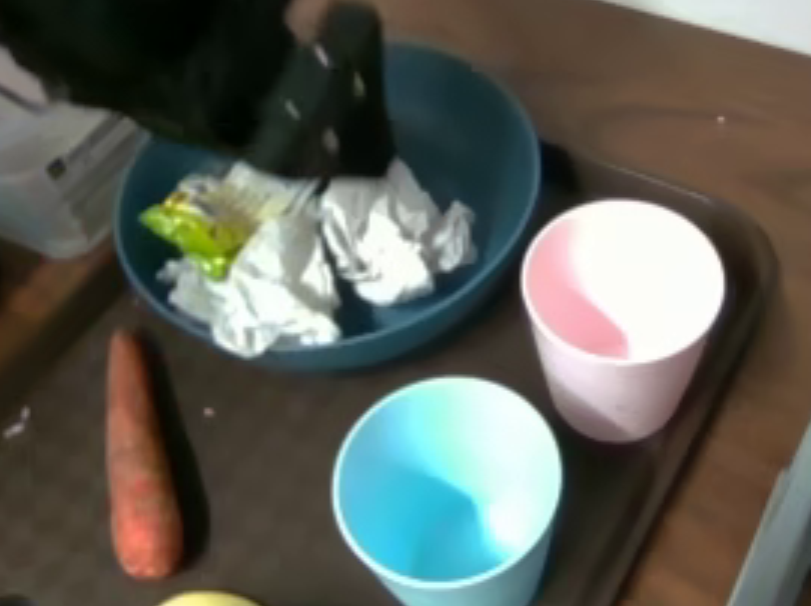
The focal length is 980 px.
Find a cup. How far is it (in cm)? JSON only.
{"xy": [623, 277], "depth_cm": 39.9}
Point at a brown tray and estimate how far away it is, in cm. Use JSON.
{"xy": [10, 529], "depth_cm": 41.5}
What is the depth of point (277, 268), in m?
0.420
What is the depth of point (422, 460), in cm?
35.9
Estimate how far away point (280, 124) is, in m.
0.313
